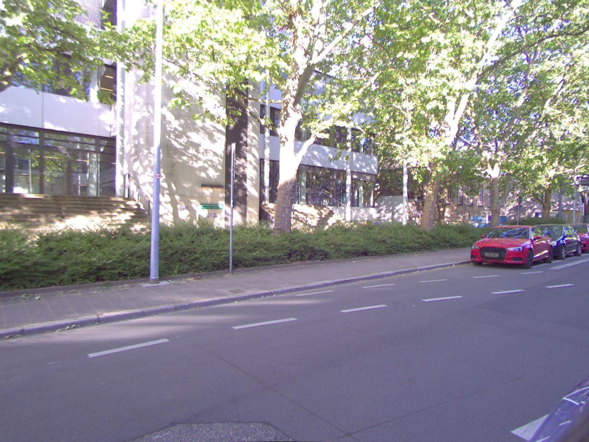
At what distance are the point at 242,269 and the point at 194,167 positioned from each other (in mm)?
9204

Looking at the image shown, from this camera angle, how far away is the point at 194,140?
1725 cm

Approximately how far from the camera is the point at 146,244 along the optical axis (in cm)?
848

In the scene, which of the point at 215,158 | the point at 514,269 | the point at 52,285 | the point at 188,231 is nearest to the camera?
the point at 52,285

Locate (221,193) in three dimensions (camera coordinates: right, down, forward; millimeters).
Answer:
(-3695, -1313, 18284)

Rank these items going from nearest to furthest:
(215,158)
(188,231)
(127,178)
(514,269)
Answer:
(188,231) → (514,269) → (127,178) → (215,158)

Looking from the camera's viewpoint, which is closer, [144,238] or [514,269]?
[144,238]

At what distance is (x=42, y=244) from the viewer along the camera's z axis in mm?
7751

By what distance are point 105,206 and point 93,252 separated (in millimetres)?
7835

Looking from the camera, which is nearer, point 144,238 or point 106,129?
point 144,238

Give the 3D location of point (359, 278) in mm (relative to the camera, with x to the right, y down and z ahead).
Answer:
(1713, 1453, 9697)

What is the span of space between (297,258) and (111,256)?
530 centimetres

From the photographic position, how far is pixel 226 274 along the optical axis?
9159 mm

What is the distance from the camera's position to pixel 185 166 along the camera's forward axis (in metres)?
17.0

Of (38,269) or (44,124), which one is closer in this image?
(38,269)

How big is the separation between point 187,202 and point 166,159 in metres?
2.10

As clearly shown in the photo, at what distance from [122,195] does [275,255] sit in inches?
364

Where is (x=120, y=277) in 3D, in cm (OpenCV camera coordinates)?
(-372, 117, 770)

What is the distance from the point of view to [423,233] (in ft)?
53.6

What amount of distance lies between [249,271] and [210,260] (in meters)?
1.09

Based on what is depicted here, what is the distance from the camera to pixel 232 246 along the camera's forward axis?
9451 millimetres

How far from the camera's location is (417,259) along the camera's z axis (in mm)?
13457

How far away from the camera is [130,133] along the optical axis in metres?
16.5
